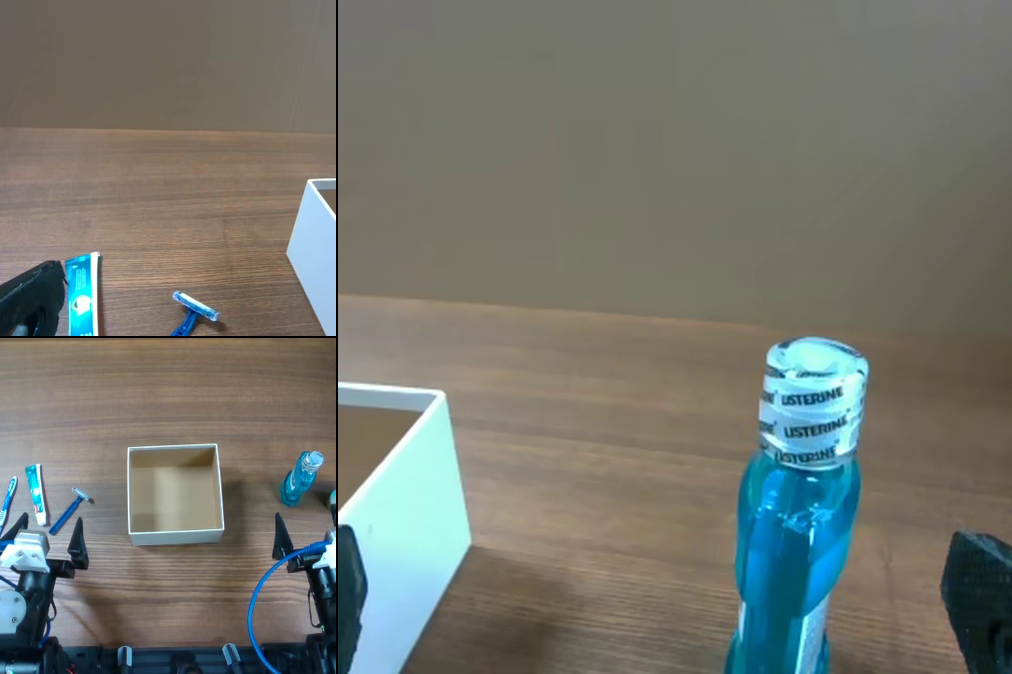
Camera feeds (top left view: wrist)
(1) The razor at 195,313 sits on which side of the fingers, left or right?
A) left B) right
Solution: A
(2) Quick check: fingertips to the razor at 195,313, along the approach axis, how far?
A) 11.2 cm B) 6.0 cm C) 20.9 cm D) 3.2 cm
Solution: A
